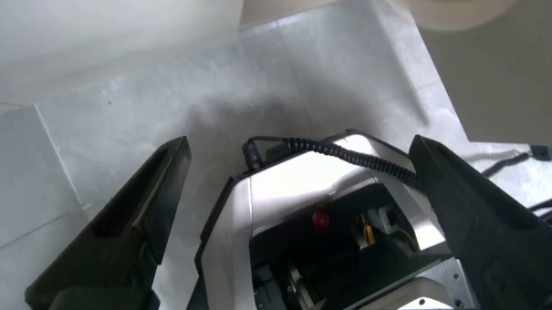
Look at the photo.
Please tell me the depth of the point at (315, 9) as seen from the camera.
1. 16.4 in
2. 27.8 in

2.

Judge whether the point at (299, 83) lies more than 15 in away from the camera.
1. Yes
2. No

1.

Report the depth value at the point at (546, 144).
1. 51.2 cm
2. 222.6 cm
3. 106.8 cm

1.

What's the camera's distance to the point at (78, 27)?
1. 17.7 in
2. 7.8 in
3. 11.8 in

3.

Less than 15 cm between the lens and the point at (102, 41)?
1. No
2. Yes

1.

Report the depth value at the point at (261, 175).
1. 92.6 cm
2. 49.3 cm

2.

